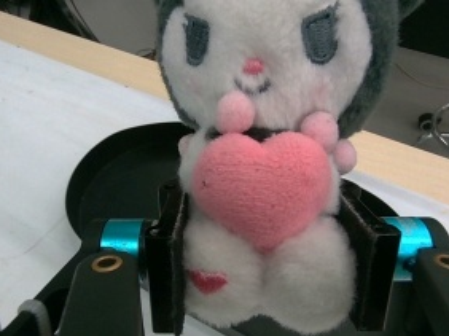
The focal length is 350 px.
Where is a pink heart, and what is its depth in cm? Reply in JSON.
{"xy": [260, 182], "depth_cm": 7.5}
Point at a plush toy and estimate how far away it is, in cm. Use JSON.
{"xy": [274, 64], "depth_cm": 7.8}
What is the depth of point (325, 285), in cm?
7.8
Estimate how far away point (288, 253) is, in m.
0.080
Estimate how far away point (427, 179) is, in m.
0.358
